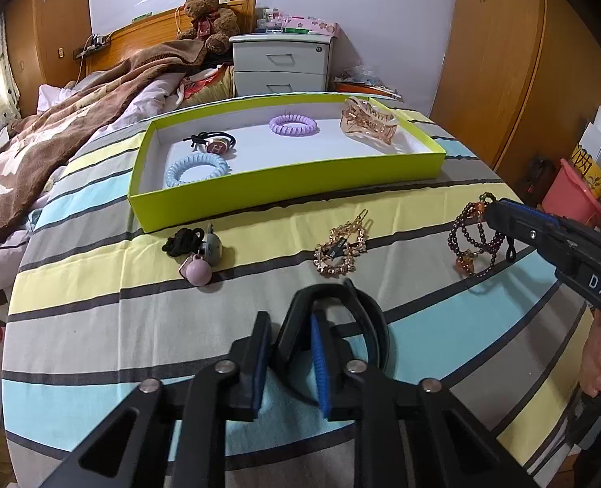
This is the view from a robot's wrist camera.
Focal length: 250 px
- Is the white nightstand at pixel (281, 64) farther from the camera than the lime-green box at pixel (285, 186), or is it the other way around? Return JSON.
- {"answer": "white nightstand"}
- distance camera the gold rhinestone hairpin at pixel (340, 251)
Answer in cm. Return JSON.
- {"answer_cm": 15.8}
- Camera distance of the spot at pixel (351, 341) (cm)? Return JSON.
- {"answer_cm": 12.1}
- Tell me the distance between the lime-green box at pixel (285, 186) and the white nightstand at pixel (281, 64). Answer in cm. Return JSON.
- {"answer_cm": 92.9}
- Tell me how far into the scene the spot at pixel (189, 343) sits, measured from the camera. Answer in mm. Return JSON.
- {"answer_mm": 113}
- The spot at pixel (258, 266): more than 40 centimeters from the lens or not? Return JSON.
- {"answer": false}
